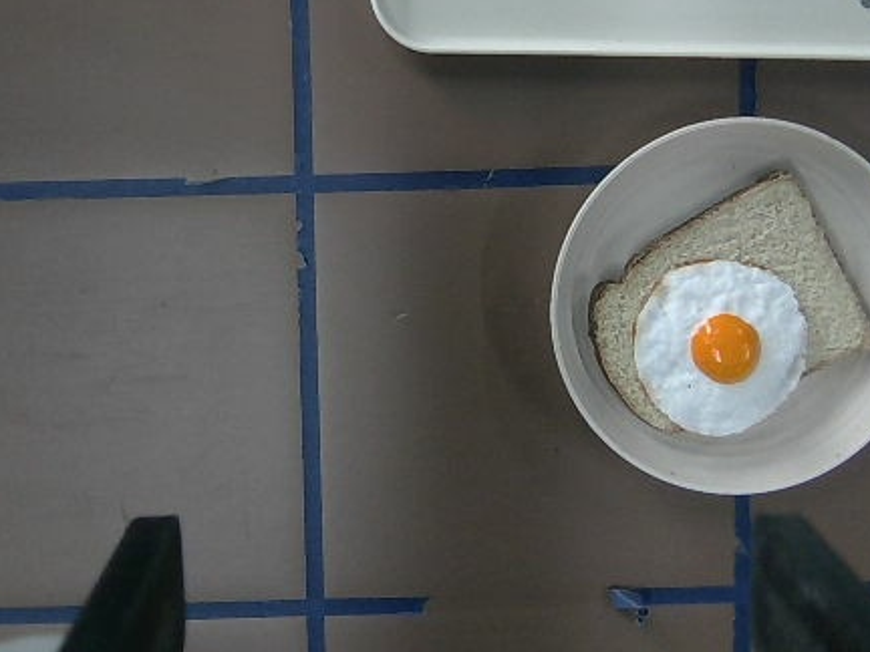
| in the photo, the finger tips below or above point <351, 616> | Above. |
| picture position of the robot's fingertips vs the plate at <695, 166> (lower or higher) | Lower. |
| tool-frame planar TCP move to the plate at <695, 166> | 14.7 cm right; 4.0 cm up. |
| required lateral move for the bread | Right. |
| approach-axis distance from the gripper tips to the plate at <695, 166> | 33.8 cm. |
